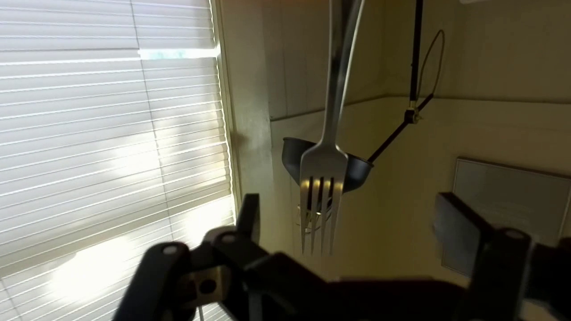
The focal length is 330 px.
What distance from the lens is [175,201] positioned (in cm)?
77.2

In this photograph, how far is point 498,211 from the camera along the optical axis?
1088mm

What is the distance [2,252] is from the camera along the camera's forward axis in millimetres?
566

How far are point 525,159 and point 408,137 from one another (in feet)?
1.23

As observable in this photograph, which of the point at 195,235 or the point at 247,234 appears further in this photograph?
the point at 195,235

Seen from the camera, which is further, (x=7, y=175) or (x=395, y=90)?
(x=395, y=90)

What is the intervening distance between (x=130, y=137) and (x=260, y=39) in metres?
0.39

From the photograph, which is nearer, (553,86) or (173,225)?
(173,225)

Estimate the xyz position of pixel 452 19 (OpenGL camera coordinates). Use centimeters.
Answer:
(51.5, 44.7, -102.3)

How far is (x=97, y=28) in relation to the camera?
60.3 cm

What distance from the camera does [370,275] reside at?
1517 mm

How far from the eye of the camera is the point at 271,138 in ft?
2.98

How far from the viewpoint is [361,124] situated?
120.1 centimetres

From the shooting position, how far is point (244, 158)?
86.3 cm

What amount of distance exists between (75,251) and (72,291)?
0.08 m

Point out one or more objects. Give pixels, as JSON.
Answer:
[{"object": "fork", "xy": [324, 165]}]

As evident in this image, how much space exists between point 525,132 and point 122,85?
108.5 centimetres

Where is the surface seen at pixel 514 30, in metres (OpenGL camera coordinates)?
(0.639, 0.372, -0.923)
